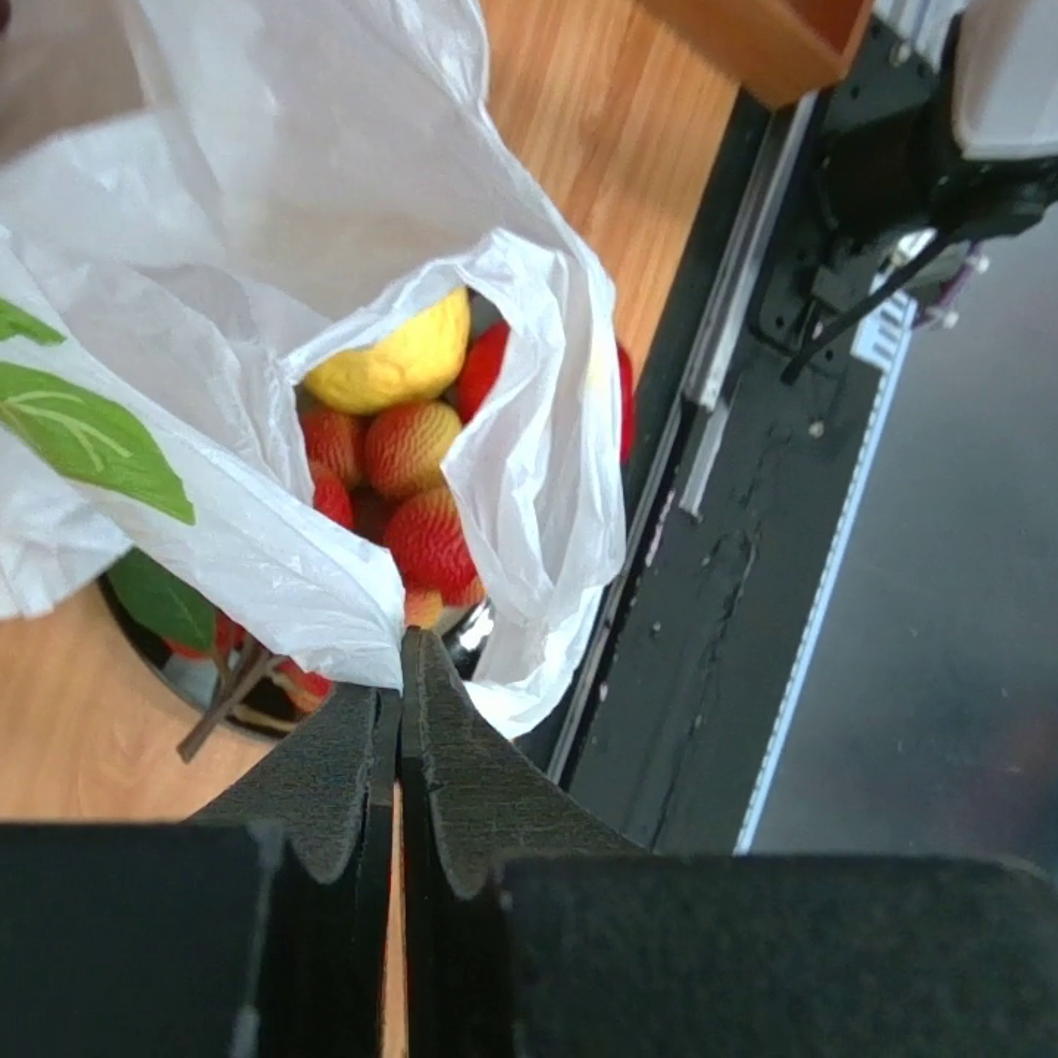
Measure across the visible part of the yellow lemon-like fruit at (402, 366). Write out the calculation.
Actual size ≈ 6.5 cm
Edges: (329, 406), (470, 330)
Size in pixels = √((470 − 329)² + (406 − 330)²) = 160 px
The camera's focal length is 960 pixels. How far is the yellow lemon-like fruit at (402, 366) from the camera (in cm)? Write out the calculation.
Depth = focal length × actual size / size in pixels = 960 × 6.5 / 160 = 39.0 cm
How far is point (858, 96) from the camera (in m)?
0.522
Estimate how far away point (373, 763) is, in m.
0.096
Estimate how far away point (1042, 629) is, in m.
0.627
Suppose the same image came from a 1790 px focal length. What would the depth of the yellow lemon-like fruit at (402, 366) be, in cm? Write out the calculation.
Depth = focal length × actual size / size in pixels = 1790 × 6.5 / 160 = 72.7 cm
